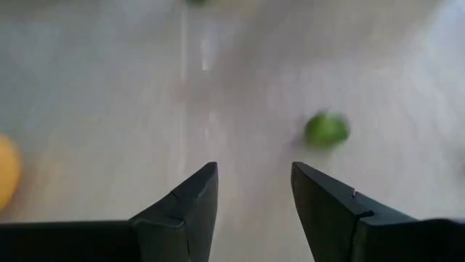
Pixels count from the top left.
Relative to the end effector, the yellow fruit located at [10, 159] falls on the left.
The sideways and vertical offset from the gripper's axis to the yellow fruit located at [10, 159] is 18.1 cm to the left and 2.6 cm down.
